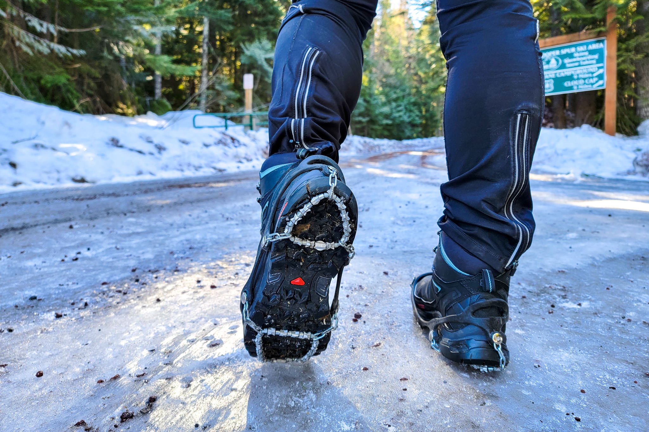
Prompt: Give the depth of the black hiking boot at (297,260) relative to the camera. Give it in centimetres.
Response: 60.8 centimetres

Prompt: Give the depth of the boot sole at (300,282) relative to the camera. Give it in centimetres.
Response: 61.5 centimetres

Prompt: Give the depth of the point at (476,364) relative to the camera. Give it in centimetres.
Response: 66.2 centimetres

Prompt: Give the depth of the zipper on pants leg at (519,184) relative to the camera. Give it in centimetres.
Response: 66.9 centimetres

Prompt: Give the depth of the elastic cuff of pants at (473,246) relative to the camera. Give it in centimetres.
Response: 69.1 centimetres

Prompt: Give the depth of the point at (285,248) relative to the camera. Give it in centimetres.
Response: 59.9 centimetres

